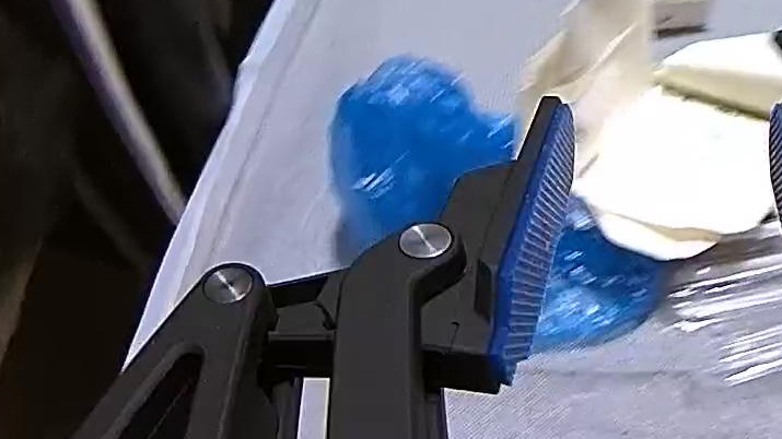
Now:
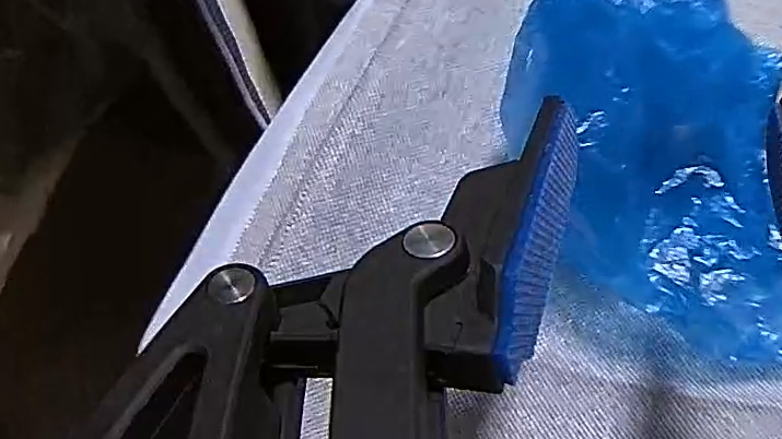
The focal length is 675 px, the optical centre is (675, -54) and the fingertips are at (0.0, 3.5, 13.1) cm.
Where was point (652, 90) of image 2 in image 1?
[425, 161]
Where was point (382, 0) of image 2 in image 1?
[246, 117]
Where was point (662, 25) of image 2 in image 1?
[418, 114]
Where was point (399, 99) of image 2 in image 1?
[266, 189]
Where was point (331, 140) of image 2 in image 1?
[224, 224]
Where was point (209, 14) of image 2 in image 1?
[126, 140]
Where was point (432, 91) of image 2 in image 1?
[287, 180]
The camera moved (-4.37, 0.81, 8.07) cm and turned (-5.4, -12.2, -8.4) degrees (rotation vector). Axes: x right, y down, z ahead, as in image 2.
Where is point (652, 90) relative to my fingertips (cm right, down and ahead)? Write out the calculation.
Match in image 1: (425, 161)
Lens distortion: too large to triangulate
Depth by eye ≈ 15.2 cm
Right of the camera = (x - centre x) · depth / focal length = (652 - 675) · 15.2 / 675 = -0.5 cm
Down from the camera = (y - centre y) · depth / focal length = (90 - (-54)) · 15.2 / 675 = 3.2 cm
Offset = (right, down, depth) - fingertips = (-0.5, 3.2, 15.2) - (0.0, 3.5, 13.1) = (-0.5, -0.3, 2.1) cm
Between the fingers? no
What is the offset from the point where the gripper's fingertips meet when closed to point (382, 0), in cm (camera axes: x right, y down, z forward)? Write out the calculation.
Match in image 1: (246, 117)
Lens distortion: too large to triangulate
Depth by eye ≈ 21.2 cm
Right of the camera ≈ -9.9 cm
Down from the camera ≈ 1.8 cm
Offset = (right, down, depth) - fingertips = (-9.9, 1.8, 21.2) - (0.0, 3.5, 13.1) = (-9.9, -1.7, 8.1) cm
Between the fingers? no
